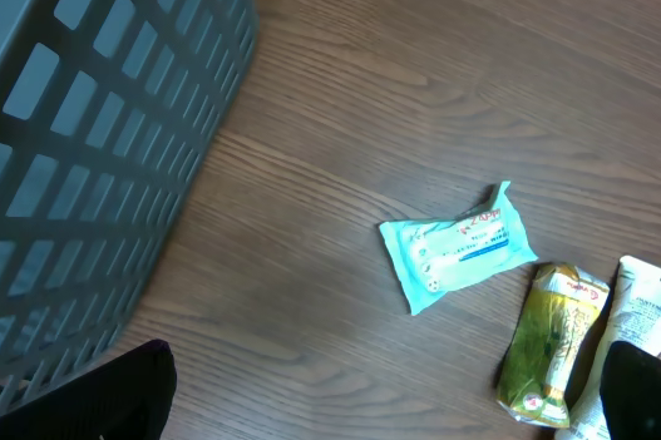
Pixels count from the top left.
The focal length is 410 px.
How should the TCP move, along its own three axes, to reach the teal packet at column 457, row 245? Right by 0.064 m, down by 0.100 m and forward by 0.235 m.
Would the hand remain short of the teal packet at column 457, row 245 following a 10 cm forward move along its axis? Yes.
